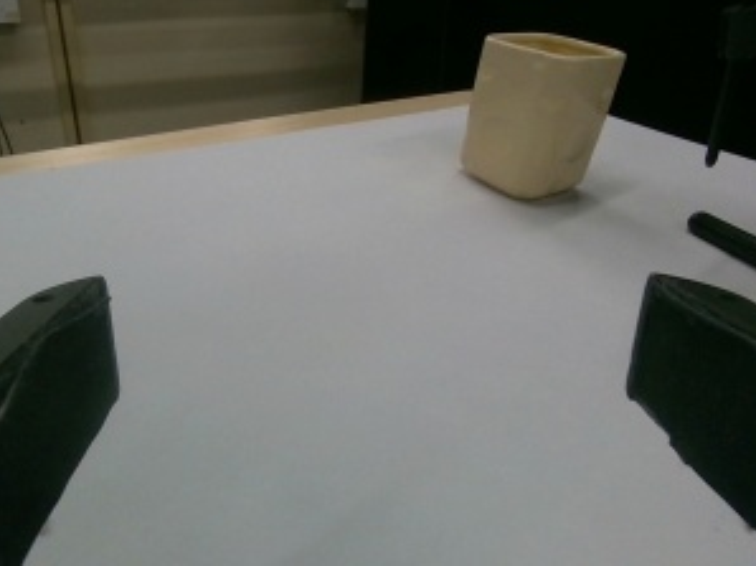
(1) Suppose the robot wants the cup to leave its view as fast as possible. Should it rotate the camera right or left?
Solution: Left
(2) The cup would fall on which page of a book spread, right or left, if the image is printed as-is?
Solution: Right
